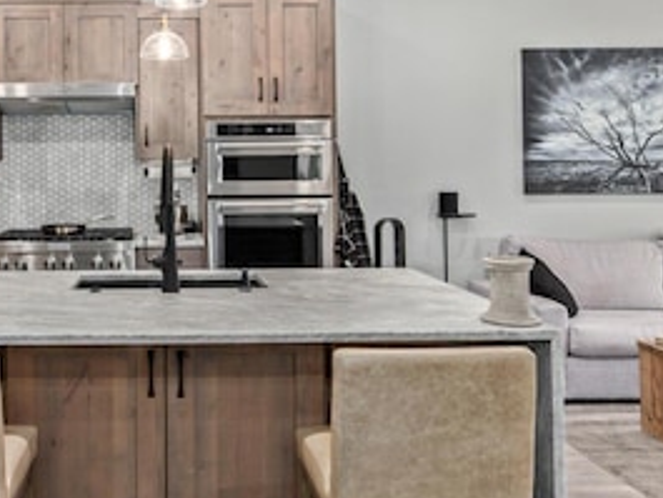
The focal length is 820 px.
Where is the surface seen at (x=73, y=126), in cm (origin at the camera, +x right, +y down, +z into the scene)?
(-172, -81, 526)

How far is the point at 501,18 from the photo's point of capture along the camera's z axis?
19.3 ft

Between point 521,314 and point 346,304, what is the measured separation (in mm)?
511

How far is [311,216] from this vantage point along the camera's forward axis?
5.03 metres

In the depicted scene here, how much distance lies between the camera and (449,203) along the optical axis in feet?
19.0

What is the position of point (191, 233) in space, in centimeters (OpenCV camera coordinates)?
(-90, -10, 524)

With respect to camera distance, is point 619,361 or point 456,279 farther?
point 456,279

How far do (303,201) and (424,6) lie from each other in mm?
1783

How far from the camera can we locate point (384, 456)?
197 centimetres

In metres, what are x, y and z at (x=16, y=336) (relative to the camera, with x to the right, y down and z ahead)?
(-0.82, 0.23, 2.07)

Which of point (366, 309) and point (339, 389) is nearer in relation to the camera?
point (339, 389)

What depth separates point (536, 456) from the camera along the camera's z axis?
96.6 inches

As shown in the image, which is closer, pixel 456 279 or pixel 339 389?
pixel 339 389

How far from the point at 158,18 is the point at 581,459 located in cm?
326

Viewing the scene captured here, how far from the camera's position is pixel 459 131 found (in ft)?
19.4

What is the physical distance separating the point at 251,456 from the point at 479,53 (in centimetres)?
408

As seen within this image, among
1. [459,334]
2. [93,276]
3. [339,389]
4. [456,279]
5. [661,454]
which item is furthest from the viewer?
[456,279]

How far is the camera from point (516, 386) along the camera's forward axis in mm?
2003

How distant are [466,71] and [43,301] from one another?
4090mm

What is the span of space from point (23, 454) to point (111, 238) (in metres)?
2.85

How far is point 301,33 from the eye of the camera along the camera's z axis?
16.4ft

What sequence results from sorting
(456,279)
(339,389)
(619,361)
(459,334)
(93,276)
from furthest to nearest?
(456,279) → (619,361) → (93,276) → (459,334) → (339,389)

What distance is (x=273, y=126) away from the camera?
16.3 feet
